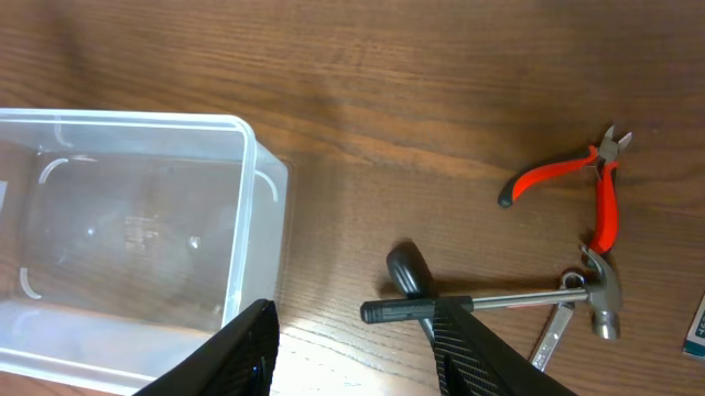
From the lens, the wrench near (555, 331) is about 26.2 centimetres away.
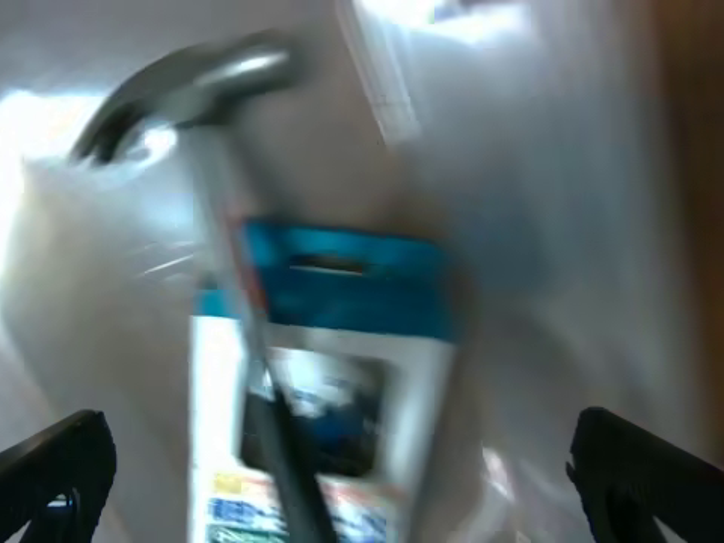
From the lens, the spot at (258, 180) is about 15.7 centimetres away.
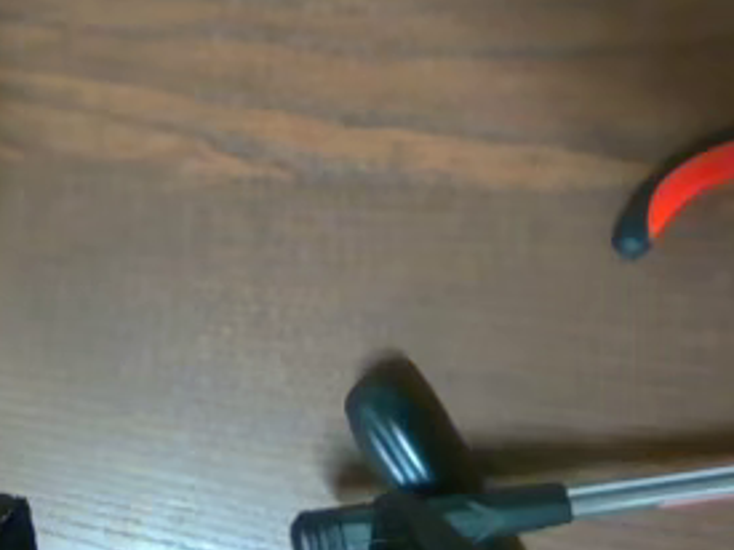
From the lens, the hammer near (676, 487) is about 27.6 centimetres away.
